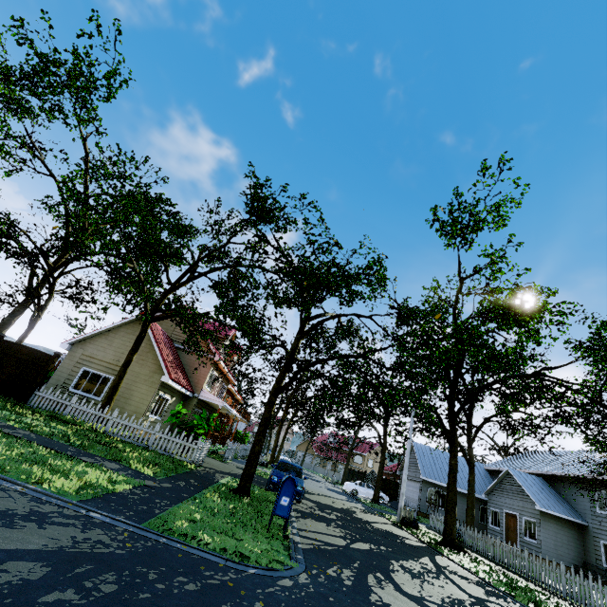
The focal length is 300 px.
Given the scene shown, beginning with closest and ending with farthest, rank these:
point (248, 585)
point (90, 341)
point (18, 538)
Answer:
point (18, 538), point (248, 585), point (90, 341)

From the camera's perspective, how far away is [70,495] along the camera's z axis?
5559 millimetres

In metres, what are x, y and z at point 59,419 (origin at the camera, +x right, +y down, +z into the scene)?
(-10.12, 4.81, 12.57)

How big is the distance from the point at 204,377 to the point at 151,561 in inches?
773

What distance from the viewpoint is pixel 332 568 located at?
6.42 m

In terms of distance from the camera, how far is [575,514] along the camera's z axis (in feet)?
71.3

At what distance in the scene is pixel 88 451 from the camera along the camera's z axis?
9.25 metres

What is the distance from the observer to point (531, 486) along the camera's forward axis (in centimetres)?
2377

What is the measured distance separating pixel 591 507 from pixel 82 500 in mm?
30827

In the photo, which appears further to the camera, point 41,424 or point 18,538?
point 41,424

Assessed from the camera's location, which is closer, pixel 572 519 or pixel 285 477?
pixel 285 477

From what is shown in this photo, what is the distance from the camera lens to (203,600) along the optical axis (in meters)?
3.66

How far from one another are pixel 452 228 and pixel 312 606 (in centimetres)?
1313

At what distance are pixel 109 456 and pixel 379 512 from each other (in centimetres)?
1998

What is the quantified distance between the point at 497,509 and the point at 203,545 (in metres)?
30.3

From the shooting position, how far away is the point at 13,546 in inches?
137

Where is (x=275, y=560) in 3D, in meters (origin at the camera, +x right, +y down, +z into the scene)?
(-0.54, 4.91, 5.81)

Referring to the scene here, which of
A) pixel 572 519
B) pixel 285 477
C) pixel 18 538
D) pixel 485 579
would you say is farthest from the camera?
pixel 572 519

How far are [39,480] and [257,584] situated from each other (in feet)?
14.7

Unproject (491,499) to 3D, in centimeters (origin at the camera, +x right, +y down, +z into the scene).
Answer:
(1654, 1721, 2667)

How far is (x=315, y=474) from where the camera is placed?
173 feet

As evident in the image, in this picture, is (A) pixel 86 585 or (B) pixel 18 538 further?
(B) pixel 18 538

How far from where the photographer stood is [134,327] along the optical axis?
1912 cm
